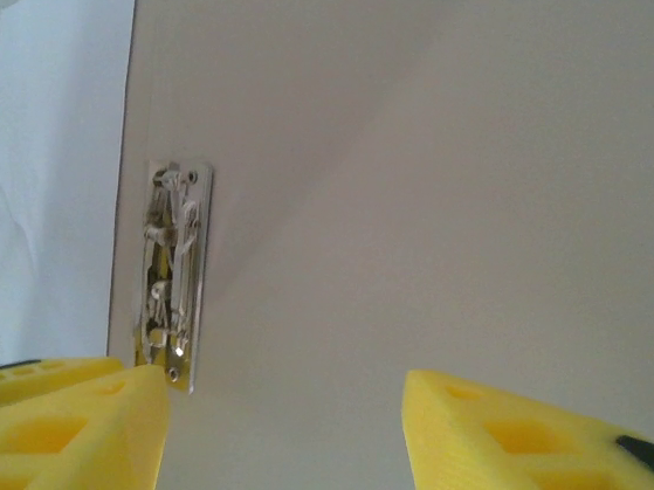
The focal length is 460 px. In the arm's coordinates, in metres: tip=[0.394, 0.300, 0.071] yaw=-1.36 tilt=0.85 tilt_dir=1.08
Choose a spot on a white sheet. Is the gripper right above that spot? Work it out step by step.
White sheet: at (63, 39)
Spot straight below the gripper: (408, 348)
Gap right in the picture ≈ -0.225 m
Gap up in the picture ≈ 0.160 m
Picture right, in the arm's axes = (cos(yaw), sin(yaw)) = (cos(-1.36), sin(-1.36)) = (0.209, -0.978)
Picture up, in the arm's axes = (-sin(yaw), cos(yaw)) = (0.978, 0.209)
Move = gap right · picture right + gap up · picture up = -0.225 · (0.209, -0.978) + 0.160 · (0.978, 0.209) = (0.109, 0.253) m
New position = tip + move = (0.394, 0.300) + (0.109, 0.253) = (0.503, 0.553) m
Length of the move = √(0.109² + 0.253²) = 0.275 m
Lined up (within 0.02 m)? 0.275 ≥ 0.02, so no
